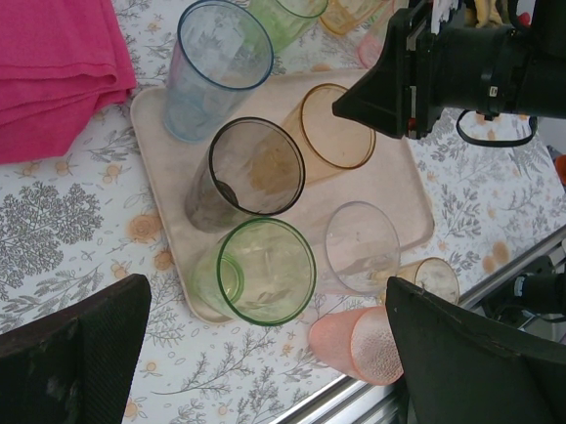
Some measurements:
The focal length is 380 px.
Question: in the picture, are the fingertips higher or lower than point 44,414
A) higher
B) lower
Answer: A) higher

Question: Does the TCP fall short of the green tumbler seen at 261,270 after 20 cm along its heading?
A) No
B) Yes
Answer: A) No

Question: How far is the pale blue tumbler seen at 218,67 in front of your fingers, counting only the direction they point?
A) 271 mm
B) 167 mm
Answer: A) 271 mm

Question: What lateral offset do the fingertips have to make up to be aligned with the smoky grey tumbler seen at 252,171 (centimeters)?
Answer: left 1.5 cm

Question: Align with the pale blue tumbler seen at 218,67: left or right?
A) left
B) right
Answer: A) left

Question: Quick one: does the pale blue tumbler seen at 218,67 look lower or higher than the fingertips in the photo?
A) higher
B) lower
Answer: A) higher

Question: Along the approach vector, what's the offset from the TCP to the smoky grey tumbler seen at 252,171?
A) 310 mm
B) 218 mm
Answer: B) 218 mm

